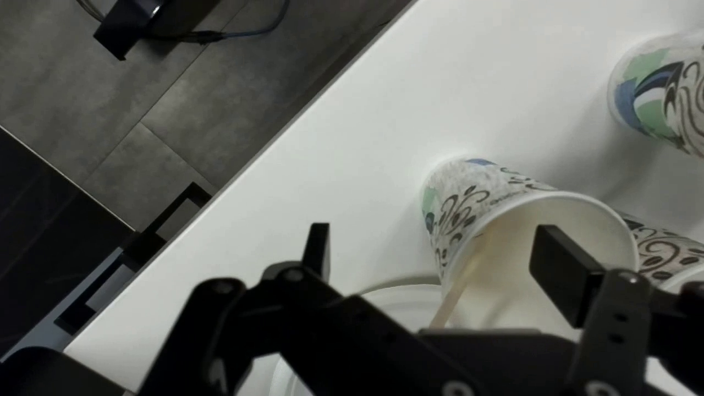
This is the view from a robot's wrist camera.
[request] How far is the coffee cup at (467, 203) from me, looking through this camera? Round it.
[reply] Roughly 0.20 m from the viewpoint.
